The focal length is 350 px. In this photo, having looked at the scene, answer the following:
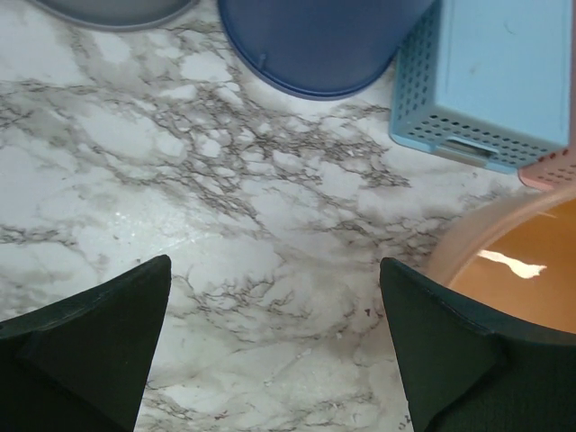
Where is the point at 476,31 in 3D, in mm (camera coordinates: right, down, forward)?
(218, -223, 410)

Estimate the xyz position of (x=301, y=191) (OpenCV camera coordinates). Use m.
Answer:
(0.013, -0.035, 0.423)

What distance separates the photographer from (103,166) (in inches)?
14.68

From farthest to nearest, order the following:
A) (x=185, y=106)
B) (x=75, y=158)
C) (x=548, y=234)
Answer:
(x=185, y=106)
(x=75, y=158)
(x=548, y=234)

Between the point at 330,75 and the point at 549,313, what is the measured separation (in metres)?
0.326

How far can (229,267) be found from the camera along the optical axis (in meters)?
0.392

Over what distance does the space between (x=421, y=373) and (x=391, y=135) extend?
1.309 ft

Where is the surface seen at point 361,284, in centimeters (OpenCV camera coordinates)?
(8.5, 7.8, 42.6)

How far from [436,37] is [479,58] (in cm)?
5.5

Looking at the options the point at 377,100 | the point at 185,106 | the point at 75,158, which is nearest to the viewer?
the point at 75,158

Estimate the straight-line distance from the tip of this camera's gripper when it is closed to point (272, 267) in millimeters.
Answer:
257

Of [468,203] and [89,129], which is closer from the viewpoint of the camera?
[89,129]

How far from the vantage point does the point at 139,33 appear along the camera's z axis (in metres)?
0.400

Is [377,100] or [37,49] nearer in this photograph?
[37,49]

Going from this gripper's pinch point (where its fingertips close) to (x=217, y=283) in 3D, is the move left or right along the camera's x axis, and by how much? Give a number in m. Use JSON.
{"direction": "left", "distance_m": 0.074}

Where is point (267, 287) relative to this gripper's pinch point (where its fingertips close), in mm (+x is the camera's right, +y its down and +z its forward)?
(-19, 57, 250)

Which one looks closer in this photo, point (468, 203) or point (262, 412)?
point (262, 412)

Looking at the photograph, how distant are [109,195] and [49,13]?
0.688 feet

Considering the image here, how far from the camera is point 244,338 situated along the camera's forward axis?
0.386 meters

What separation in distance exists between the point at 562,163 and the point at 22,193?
2.073 feet

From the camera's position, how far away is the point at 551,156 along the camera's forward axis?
0.468 m

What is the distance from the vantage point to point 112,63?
389 millimetres

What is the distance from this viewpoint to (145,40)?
1.314 ft

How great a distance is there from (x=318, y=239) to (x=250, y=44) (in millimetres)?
238

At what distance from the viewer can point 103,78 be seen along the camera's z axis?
1.262ft

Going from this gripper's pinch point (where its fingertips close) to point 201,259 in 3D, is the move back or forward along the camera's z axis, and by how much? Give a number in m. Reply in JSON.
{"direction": "forward", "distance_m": 0.236}

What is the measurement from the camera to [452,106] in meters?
0.388
